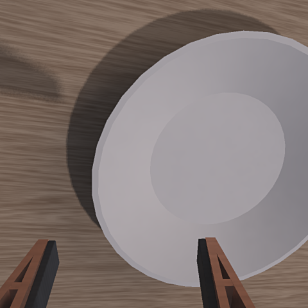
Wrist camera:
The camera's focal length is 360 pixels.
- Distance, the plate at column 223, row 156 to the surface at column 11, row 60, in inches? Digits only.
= 4.6
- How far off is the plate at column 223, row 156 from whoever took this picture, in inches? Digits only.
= 8.0
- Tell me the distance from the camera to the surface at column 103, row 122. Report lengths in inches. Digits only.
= 7.3
